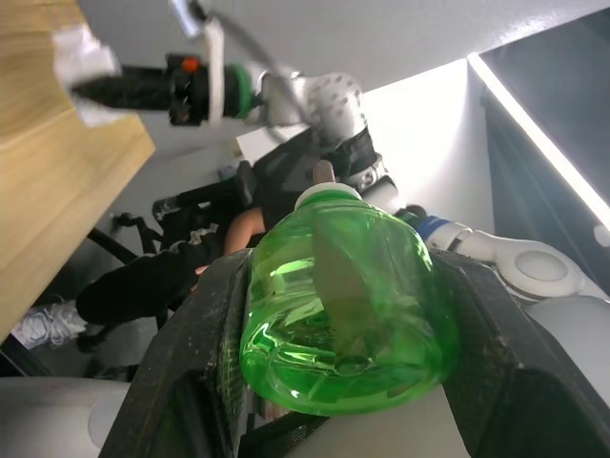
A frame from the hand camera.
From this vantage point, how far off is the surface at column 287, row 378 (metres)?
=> Around 0.077 metres.
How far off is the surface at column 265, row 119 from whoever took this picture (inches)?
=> Around 14.9 inches.
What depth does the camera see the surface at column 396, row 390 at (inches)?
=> Around 3.0 inches.
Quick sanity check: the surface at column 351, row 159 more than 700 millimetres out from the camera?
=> No.
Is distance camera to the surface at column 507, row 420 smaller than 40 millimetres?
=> No.
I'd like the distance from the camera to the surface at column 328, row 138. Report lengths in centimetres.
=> Around 39.2 centimetres.
